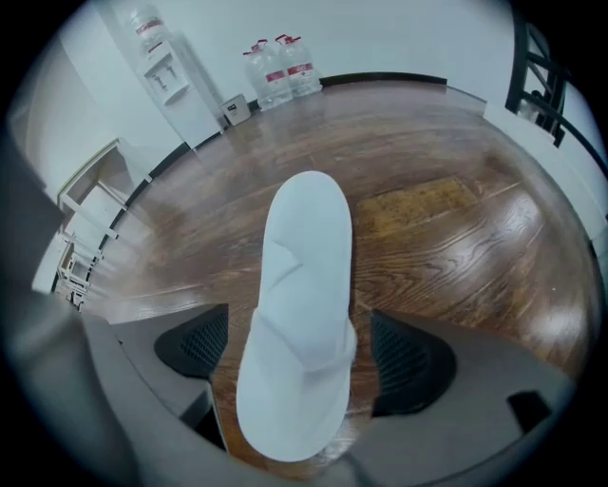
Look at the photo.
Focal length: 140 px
i need the depth for point <390, 267>
A: 0.255 meters B: 0.143 meters
B
Along the viewing direction, how far away is point <226, 361>?
A: 0.090 meters B: 0.136 meters
B
Quick one: depth of point <369, 312>?
A: 0.257 meters B: 0.065 meters C: 0.512 meters D: 0.129 meters
D
how far is it point <196, 207> to point <218, 237>
A: 0.110 meters B: 0.185 meters
B
Using depth, how far is point <369, 312> from point <390, 267>?
A: 0.027 meters B: 0.110 meters C: 0.054 meters D: 0.222 meters
C
